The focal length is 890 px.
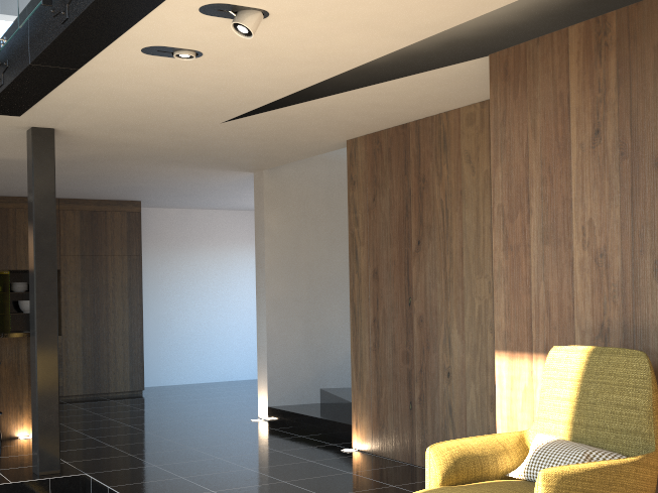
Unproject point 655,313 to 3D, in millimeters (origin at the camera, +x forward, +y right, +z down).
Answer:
(4155, 1493, 307)

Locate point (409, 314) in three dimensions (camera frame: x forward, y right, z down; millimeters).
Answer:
(7065, 634, 534)

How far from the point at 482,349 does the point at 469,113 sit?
1.69m

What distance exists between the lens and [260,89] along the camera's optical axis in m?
5.83

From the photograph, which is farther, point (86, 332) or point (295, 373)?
point (86, 332)

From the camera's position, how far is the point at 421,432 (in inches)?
272

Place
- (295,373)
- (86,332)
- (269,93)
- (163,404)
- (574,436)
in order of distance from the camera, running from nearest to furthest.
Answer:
(574,436) → (269,93) → (295,373) → (163,404) → (86,332)

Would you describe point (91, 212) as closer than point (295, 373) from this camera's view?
No

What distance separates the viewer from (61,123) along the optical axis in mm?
6765

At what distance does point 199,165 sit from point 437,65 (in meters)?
3.36

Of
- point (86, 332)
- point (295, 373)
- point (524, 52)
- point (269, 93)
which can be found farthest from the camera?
point (86, 332)

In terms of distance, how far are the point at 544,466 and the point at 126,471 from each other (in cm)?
394

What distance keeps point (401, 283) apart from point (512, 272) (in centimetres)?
226

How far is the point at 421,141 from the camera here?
22.9 feet

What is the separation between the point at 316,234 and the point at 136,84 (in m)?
4.49

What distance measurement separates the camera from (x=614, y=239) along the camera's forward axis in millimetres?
4361

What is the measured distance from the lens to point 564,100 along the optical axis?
15.2 feet

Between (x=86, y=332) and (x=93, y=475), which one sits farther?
(x=86, y=332)

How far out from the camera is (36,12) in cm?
483

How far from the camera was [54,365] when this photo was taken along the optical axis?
683 centimetres

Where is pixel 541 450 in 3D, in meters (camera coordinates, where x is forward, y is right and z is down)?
(4.03, 0.96, 0.92)

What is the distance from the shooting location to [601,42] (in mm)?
4456

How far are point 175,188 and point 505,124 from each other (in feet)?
21.8
